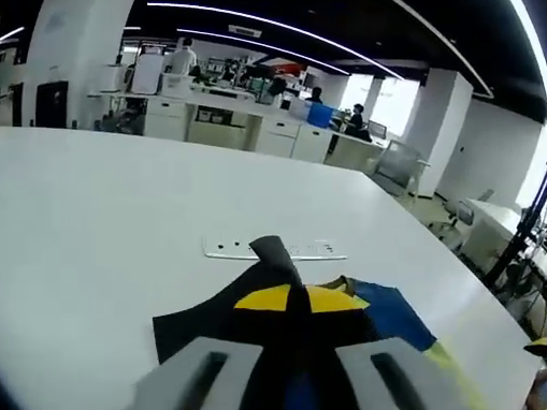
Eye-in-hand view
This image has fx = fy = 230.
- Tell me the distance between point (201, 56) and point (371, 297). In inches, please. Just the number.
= 261.8
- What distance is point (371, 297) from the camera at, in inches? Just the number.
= 14.3
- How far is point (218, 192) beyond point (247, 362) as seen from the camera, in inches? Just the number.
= 20.7
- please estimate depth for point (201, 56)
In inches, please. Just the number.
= 197.7
